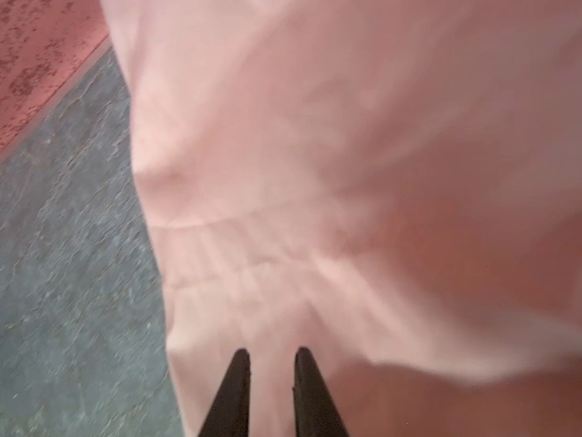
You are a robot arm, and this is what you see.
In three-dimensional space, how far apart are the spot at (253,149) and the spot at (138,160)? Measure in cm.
about 7.4 centimetres

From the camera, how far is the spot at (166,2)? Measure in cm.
about 13.5 centimetres

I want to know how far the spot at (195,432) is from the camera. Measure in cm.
about 16.9 centimetres

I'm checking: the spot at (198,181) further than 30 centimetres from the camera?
no

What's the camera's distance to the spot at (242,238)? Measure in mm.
about 149 millimetres

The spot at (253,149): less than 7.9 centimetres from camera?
no

